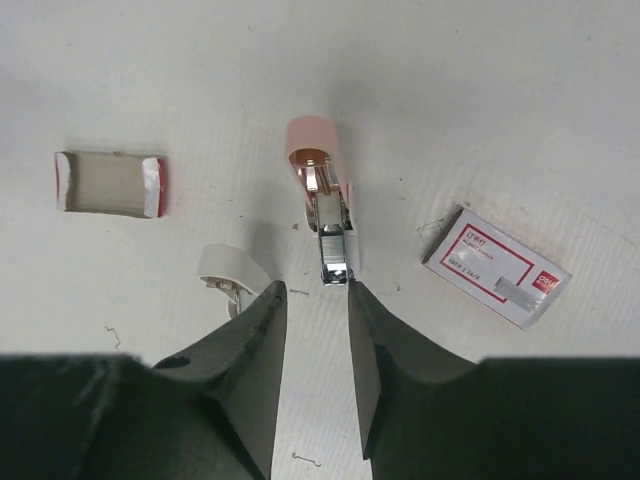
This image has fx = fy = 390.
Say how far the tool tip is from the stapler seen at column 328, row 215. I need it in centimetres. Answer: Something like 7.4 centimetres.
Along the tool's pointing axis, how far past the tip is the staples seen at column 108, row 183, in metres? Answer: Roughly 0.108 metres.
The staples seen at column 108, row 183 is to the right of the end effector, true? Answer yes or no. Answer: no
